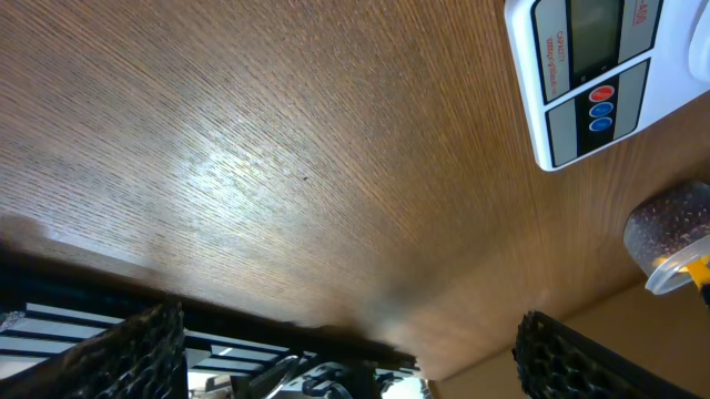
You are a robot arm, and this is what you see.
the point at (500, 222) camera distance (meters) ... 0.326
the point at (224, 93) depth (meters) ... 0.150
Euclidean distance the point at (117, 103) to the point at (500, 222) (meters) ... 0.297
